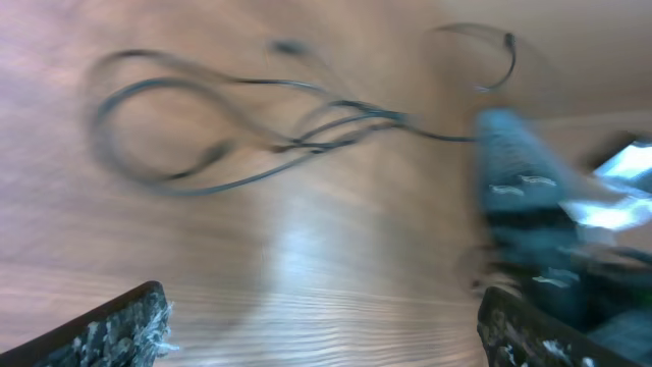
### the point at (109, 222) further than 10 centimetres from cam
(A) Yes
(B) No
(A) Yes

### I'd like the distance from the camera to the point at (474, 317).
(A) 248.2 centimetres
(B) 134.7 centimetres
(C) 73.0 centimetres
(C) 73.0 centimetres

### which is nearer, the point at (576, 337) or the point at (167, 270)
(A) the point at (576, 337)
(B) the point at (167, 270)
(A) the point at (576, 337)

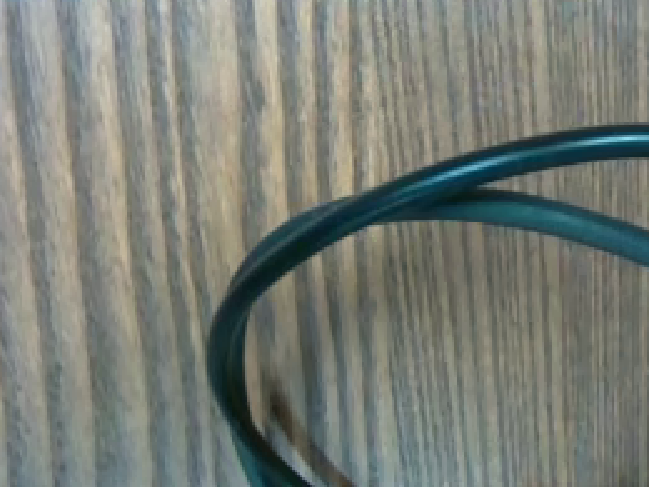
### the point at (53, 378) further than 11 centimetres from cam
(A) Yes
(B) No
(A) Yes

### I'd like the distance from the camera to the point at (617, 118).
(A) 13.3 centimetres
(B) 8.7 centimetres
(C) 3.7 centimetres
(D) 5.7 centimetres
(A) 13.3 centimetres

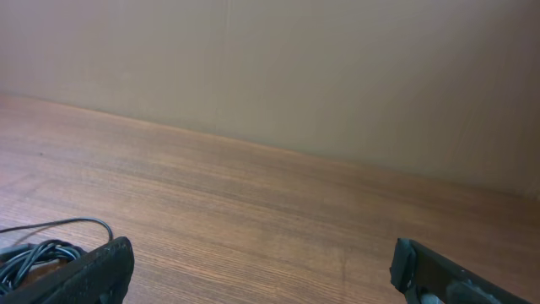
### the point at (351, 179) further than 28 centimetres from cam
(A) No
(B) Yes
(B) Yes

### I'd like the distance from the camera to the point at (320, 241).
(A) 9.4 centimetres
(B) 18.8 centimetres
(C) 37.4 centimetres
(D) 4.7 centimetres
(C) 37.4 centimetres

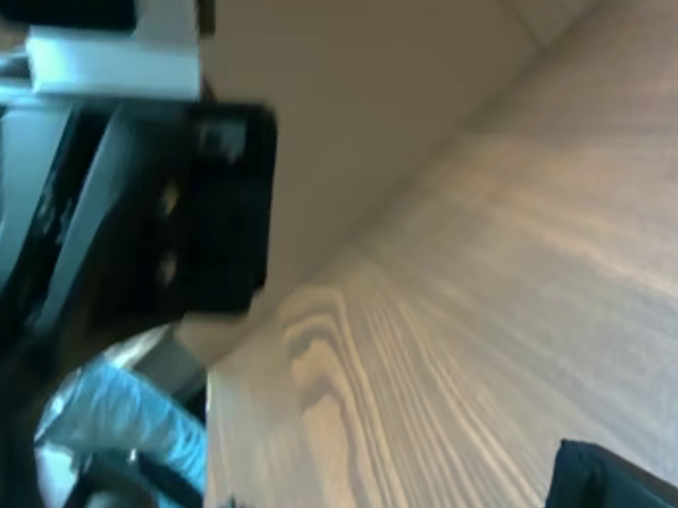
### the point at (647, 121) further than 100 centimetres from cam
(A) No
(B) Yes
(A) No

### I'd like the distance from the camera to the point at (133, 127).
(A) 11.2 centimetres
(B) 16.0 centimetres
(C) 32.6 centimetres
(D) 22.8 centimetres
(B) 16.0 centimetres

